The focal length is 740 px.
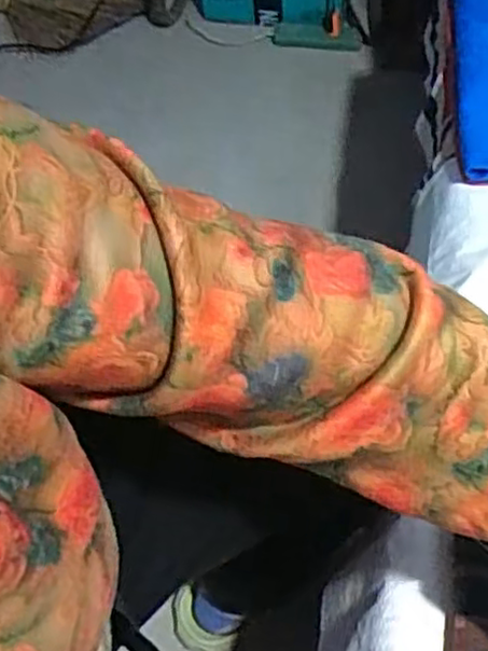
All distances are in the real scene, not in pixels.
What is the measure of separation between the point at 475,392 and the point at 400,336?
39 millimetres

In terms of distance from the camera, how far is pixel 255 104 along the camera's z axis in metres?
1.385

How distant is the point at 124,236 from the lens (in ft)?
0.804

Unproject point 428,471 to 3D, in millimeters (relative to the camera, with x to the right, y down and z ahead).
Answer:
(80, 63, 321)

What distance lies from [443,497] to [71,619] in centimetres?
16.0

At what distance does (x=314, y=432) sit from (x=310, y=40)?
126.2 cm

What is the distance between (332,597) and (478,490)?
243 millimetres

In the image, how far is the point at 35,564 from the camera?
0.262m

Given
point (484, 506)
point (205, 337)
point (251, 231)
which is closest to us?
point (205, 337)

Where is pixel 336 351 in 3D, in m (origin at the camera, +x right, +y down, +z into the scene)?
(0.036, 0.010, 0.284)

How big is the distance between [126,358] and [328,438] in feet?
0.320

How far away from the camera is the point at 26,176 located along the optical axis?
0.730 feet

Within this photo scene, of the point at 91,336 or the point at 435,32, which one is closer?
the point at 91,336

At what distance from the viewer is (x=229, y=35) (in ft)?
4.754

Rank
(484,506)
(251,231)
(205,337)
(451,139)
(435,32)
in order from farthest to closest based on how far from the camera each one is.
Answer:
1. (435,32)
2. (451,139)
3. (484,506)
4. (251,231)
5. (205,337)

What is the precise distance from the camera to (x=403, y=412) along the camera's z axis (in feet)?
0.985

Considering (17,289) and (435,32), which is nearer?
(17,289)

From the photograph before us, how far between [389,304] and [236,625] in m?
0.584

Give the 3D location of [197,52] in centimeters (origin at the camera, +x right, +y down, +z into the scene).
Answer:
(-9.1, -54.2, 145.7)

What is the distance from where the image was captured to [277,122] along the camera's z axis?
1.369 meters

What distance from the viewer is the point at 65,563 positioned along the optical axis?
0.281 meters

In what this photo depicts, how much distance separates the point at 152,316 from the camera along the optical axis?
249mm

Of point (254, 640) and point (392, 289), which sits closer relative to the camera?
point (392, 289)
